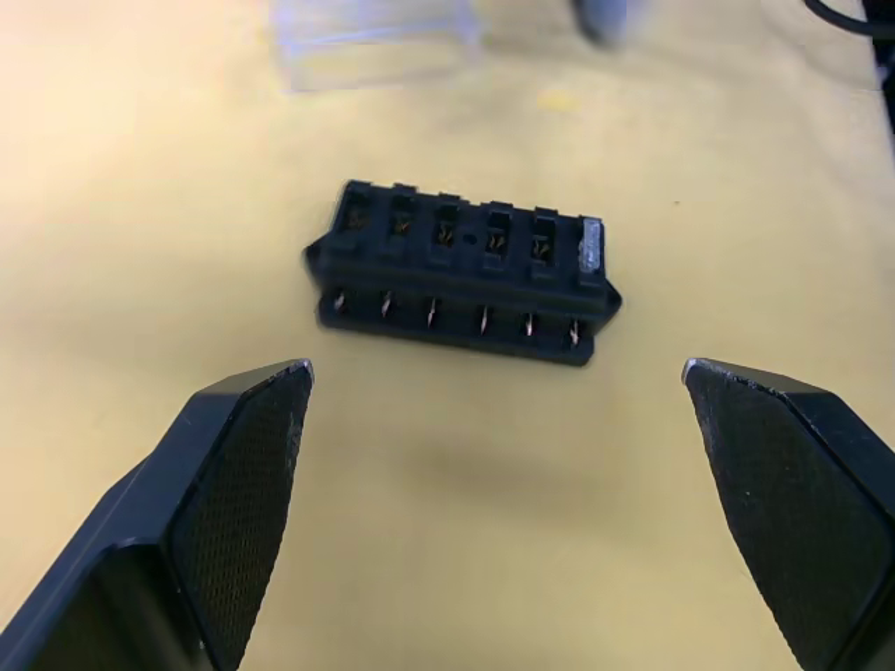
the black fuse box tip-to-tip length: 4.2 inches
